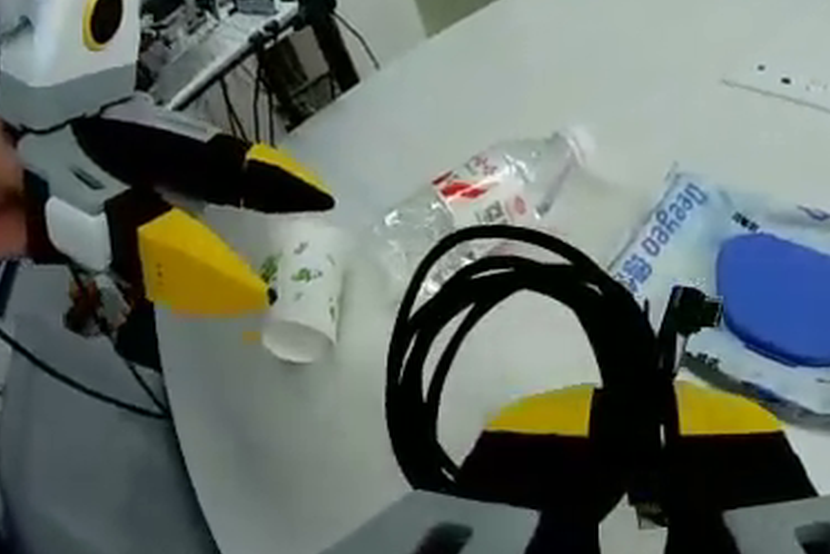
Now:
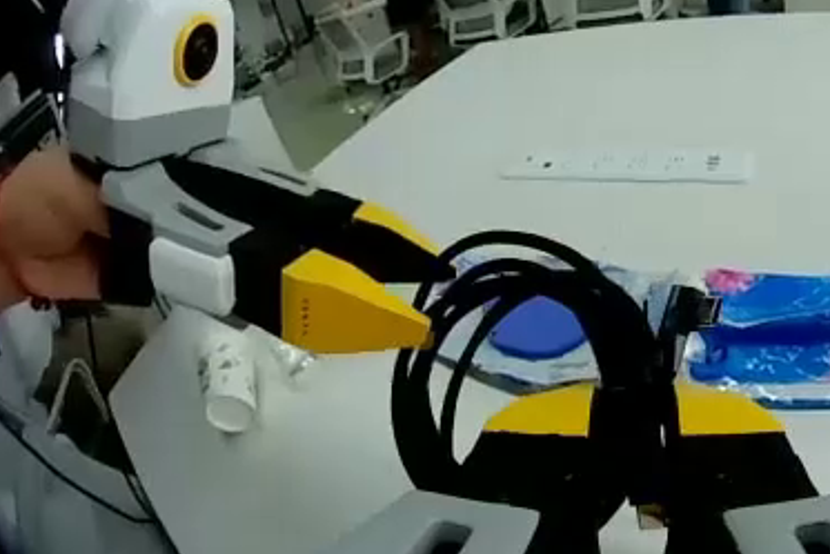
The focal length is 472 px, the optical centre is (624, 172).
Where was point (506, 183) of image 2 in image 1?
[731, 90]
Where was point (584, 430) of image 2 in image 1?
on the gripper
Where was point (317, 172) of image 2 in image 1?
[463, 28]
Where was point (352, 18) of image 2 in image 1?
out of view
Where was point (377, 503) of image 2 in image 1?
hidden
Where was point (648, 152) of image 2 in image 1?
out of view
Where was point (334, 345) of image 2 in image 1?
moved
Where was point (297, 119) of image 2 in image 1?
out of view
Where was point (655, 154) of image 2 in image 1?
out of view
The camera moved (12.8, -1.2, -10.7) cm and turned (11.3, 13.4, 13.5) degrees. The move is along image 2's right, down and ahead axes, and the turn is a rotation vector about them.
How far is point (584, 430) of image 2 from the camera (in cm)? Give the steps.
Same point in image 1: it moves with the camera, so can't triangulate
Depth by eye ≈ 8.2 cm
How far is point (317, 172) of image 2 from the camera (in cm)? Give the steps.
Same point in image 1: (463, 28)
Lens distortion: too large to triangulate
Depth by eye ≈ 71.4 cm
